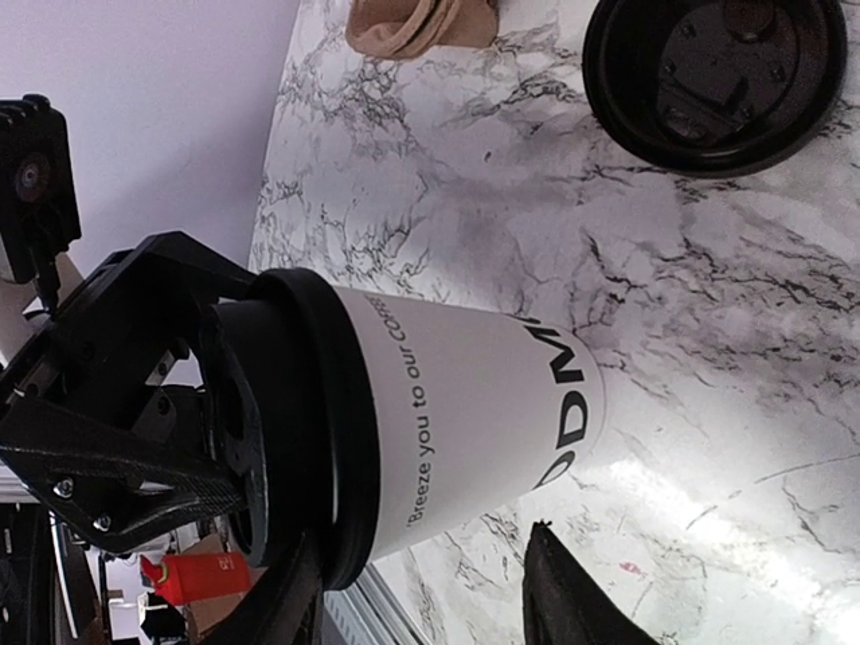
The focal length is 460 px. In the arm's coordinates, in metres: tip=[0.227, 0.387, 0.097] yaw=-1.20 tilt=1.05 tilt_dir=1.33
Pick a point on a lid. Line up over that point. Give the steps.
Lid: pixel (712, 88)
Where the gripper would land: (633, 473)
Offset right in the image ~ 0.044 m
Offset up in the image ~ 0.126 m
Image right, in the arm's axes = (cos(yaw), sin(yaw)) = (cos(-1.20), sin(-1.20)) = (0.362, -0.932)
Image up, in the arm's axes = (-sin(yaw), cos(yaw)) = (0.932, 0.362)
Move = offset right * image right + offset up * image up = 0.044 * (0.362, -0.932) + 0.126 * (0.932, 0.362) = (0.133, 0.005) m
Target = tip + move = (0.227, 0.387) + (0.133, 0.005) = (0.360, 0.392) m
Length of the move = sqrt(0.133**2 + 0.005**2) = 0.133 m
Lined up already (within 0.02 m)? 0.133 >= 0.02, so no
